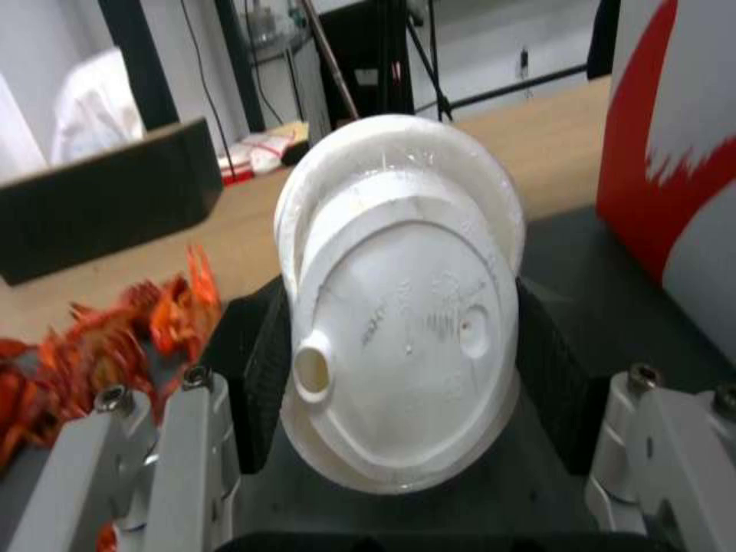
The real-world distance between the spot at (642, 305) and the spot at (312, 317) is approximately 6.5 inches.
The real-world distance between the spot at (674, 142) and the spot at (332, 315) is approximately 6.4 inches.
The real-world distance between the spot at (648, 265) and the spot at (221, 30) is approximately 41.7 inches.
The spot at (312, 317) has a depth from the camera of 4.2 inches.
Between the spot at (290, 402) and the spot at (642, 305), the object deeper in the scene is the spot at (642, 305).
